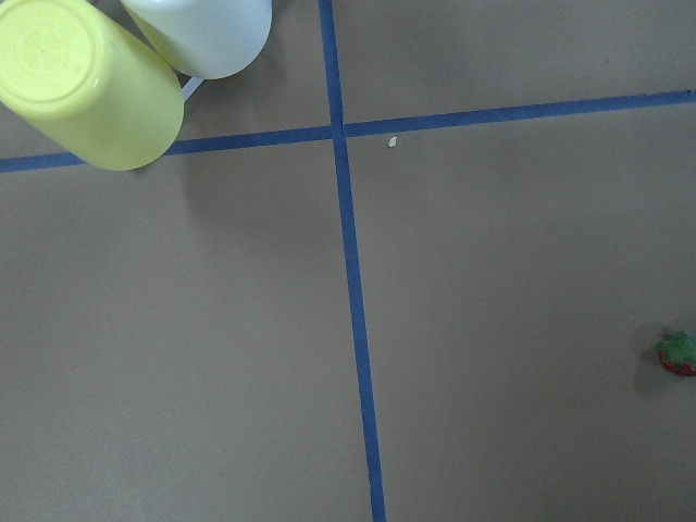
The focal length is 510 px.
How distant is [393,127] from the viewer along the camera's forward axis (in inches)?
14.62

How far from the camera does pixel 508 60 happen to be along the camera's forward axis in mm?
372

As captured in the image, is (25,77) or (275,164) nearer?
(25,77)

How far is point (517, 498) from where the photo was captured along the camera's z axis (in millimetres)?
378

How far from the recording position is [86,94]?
0.21 metres

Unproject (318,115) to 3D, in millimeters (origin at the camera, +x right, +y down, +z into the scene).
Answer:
(-22, -108, 370)

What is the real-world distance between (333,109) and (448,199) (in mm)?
107

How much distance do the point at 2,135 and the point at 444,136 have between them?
32.0cm

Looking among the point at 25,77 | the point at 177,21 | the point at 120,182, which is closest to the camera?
the point at 25,77

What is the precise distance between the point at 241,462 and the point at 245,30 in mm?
291

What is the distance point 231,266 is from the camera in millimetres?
370

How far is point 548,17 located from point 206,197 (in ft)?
0.93

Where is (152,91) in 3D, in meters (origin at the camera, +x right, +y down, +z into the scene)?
(-0.098, -0.086, 0.252)

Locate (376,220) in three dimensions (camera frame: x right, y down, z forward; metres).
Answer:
(0.021, -0.032, 0.372)

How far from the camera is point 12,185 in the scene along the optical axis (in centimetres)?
36.5

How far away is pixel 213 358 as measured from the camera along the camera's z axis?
37.1 cm

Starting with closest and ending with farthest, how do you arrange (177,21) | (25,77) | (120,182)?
(25,77), (177,21), (120,182)

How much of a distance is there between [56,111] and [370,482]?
31.2 cm

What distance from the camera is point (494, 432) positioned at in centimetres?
37.7

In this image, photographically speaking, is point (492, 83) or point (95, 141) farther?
point (492, 83)

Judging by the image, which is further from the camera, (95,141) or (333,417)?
(333,417)

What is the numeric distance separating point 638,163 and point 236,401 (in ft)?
1.14

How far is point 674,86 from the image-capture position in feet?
1.23
